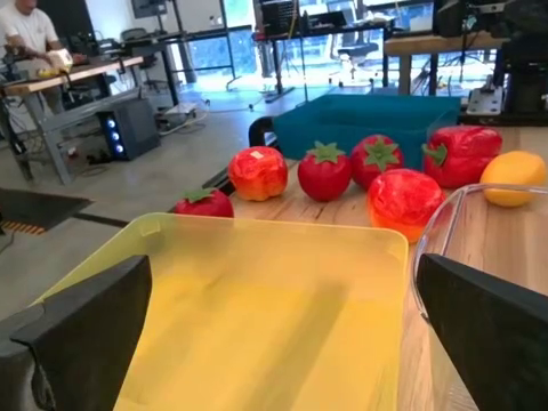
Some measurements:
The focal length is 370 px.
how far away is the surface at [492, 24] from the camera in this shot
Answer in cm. 49.8
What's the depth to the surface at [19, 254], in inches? 83.1
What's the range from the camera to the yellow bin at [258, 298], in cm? 33.7
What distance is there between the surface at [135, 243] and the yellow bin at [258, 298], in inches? 5.3
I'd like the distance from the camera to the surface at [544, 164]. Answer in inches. 16.0
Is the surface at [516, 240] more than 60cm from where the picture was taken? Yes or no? no
